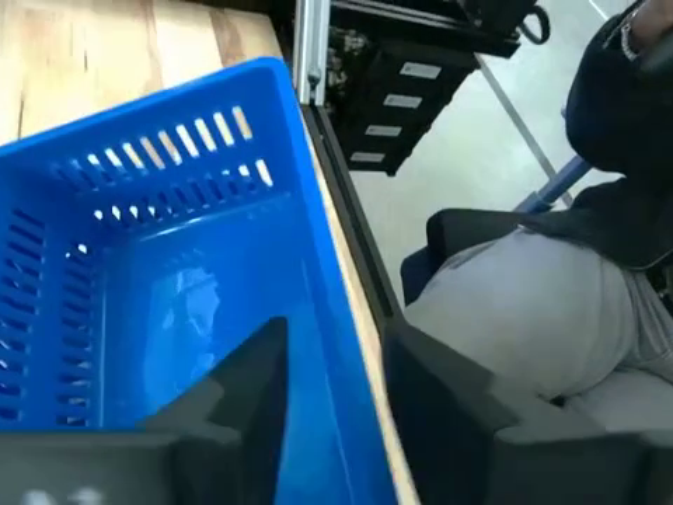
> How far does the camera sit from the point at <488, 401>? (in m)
0.067 metres
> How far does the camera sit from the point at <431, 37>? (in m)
0.460 metres
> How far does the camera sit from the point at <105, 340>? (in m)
0.179 metres
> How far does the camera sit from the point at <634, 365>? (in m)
0.598 metres
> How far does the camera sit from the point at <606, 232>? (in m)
0.622 metres
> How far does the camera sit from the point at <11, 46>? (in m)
0.263 metres
